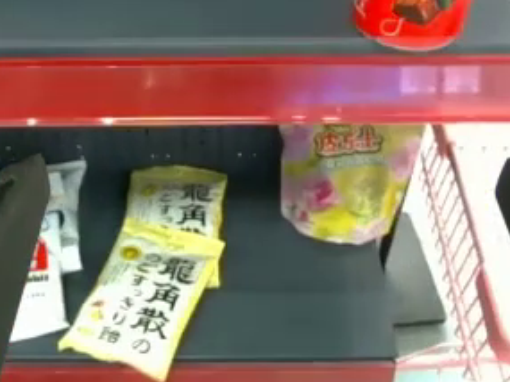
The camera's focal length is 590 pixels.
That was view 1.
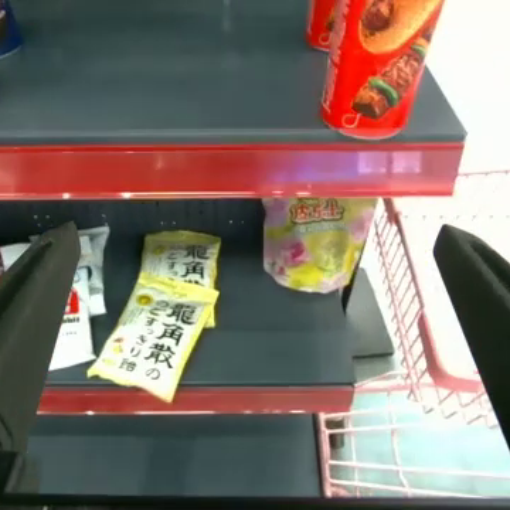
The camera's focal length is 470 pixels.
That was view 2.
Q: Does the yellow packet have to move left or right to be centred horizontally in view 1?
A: Right.
